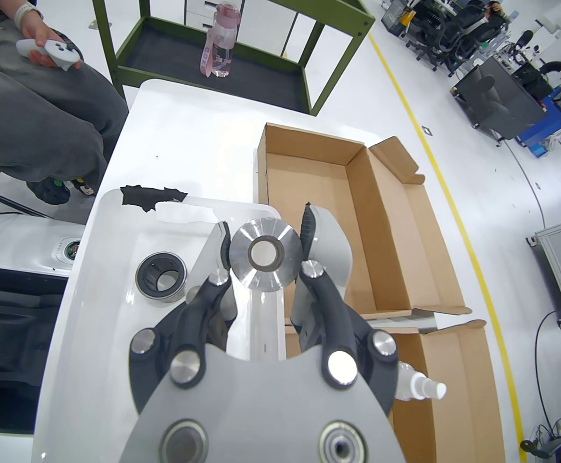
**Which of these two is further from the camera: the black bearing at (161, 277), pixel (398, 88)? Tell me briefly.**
Pixel (398, 88) is further.

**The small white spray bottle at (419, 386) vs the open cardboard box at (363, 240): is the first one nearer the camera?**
yes

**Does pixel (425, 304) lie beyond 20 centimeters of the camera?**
yes

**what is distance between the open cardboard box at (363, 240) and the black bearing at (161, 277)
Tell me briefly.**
They're about 34 centimeters apart.

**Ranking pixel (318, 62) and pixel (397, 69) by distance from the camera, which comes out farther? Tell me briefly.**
Pixel (397, 69), by depth.

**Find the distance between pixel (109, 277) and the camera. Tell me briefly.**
Around 25 centimeters.

